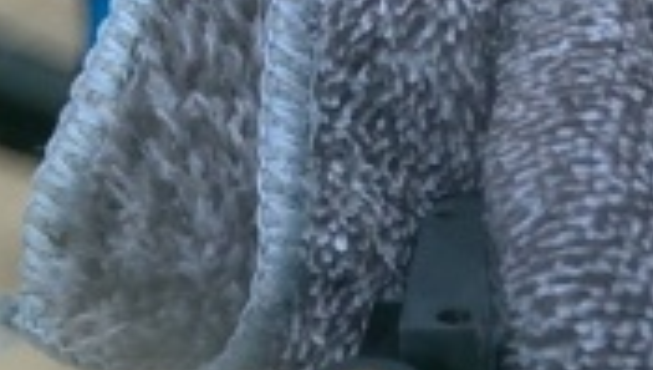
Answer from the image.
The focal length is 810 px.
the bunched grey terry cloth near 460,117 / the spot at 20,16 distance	178 millimeters
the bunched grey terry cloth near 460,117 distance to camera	85 millimeters
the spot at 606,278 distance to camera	70 millimeters
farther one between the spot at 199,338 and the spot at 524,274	the spot at 199,338
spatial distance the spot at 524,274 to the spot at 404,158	20 millimeters
